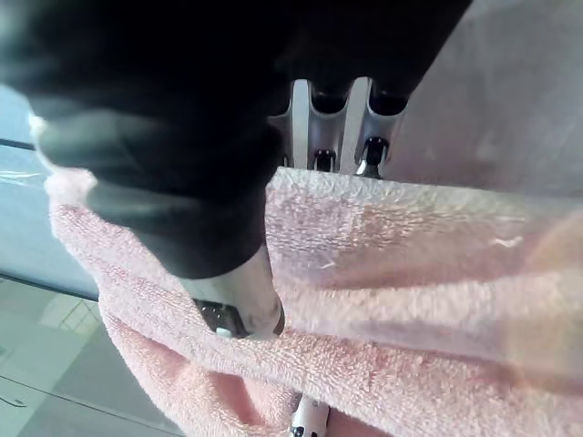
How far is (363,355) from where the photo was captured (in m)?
0.116

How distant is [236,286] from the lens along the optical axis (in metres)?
0.073

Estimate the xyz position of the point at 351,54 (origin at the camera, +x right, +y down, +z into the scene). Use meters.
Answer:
(0.015, -0.041, 0.063)

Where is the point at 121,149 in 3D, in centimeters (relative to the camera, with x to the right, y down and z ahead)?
(-2.8, -1.4, 4.8)

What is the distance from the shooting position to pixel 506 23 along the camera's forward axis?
0.113 meters

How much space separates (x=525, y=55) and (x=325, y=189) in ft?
0.365

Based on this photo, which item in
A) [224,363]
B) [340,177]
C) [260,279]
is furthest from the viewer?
[224,363]

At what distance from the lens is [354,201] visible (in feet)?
0.331

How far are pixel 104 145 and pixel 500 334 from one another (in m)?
0.157

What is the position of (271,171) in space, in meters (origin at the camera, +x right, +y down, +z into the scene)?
(-0.003, -0.013, 0.063)

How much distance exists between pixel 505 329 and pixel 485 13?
136mm

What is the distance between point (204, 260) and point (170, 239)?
0.40 inches

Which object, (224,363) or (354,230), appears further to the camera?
(224,363)

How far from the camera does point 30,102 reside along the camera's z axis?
0.146 ft

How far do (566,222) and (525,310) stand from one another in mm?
41

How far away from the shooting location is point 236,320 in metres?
0.076

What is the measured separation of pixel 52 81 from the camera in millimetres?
40

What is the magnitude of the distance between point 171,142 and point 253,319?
51mm

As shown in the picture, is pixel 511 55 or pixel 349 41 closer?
pixel 349 41

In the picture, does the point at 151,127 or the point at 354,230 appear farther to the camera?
the point at 354,230

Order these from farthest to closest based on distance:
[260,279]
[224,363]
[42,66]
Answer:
[224,363], [260,279], [42,66]

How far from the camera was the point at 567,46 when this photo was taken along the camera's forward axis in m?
0.111

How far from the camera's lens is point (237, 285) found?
0.240 feet
